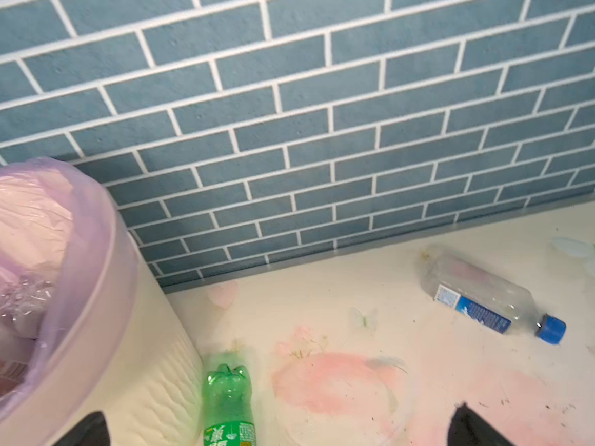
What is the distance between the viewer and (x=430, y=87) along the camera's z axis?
44.1cm

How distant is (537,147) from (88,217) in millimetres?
608

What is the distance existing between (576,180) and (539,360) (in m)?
0.322

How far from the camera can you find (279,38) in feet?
1.200

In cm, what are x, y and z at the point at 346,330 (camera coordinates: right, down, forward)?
(7.0, 14.9, 51.4)

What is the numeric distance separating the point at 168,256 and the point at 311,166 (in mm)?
282

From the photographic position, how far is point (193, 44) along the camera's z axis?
0.353 metres

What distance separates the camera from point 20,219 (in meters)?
0.362

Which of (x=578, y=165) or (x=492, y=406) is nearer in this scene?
(x=492, y=406)

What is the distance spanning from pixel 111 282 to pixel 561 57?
0.552m

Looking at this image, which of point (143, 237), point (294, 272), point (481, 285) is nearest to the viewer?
point (481, 285)

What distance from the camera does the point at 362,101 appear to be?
437 millimetres

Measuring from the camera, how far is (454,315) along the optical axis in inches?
20.20

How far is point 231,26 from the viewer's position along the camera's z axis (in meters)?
0.348

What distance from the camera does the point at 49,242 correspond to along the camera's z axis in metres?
0.391

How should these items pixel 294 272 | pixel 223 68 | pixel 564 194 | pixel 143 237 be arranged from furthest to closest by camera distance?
pixel 564 194, pixel 294 272, pixel 143 237, pixel 223 68

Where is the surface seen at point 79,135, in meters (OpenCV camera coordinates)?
(-0.261, -0.098, 0.396)

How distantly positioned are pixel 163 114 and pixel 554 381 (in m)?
0.567

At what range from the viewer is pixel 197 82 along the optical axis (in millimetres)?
381

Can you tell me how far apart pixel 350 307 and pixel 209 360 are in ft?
0.735

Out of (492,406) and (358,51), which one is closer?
(358,51)

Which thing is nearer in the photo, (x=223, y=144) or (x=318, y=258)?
(x=223, y=144)

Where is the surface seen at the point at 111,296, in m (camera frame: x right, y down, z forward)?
(-0.138, 0.050, 0.246)
